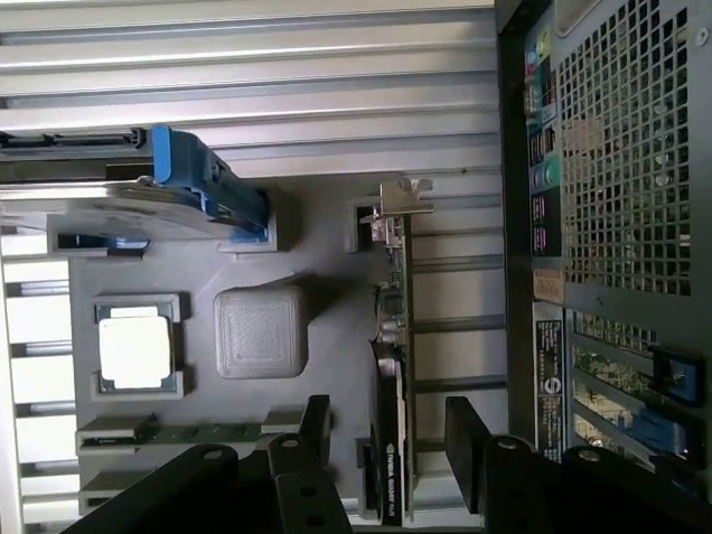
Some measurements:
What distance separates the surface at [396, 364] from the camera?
8.2 in
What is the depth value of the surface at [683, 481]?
5.8 in
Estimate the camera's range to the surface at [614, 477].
3.4 in
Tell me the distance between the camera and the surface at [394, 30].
11.1 in
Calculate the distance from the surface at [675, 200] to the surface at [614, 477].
4.1 in
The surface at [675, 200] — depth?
5.8 in
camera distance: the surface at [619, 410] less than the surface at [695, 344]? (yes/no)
no
